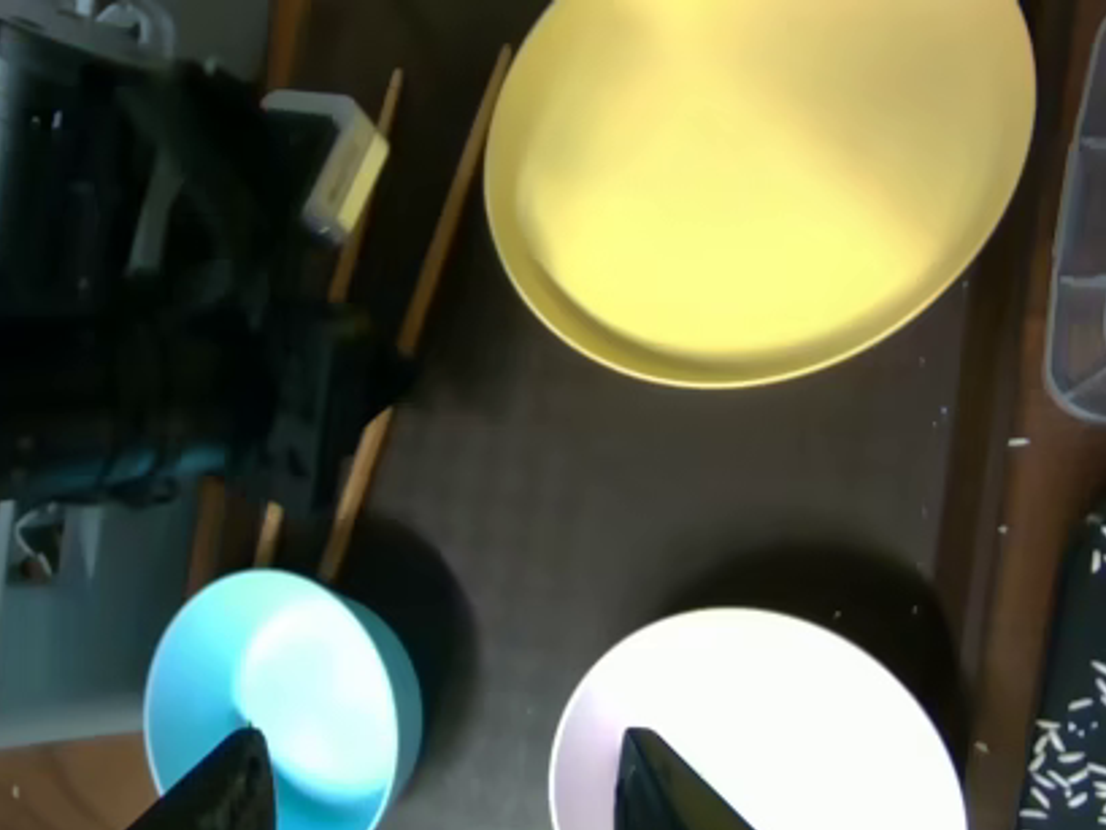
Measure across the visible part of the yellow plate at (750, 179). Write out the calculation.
Real span ≈ 18.0 cm
Opposite edges: (485, 193), (1010, 193)
Span in pixels = 1010 - 485 = 525 px
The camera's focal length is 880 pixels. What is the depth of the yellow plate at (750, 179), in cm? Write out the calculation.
Distance = focal length * real span / span in pixels = 880 * 18.0 / 525 = 30.2 cm
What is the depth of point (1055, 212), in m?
0.28
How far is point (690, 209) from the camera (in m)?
0.33
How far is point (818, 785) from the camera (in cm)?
28.7
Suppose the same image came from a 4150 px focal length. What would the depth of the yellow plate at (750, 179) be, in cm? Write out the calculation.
Distance = focal length * real span / span in pixels = 4150 * 18.0 / 525 = 142.3 cm
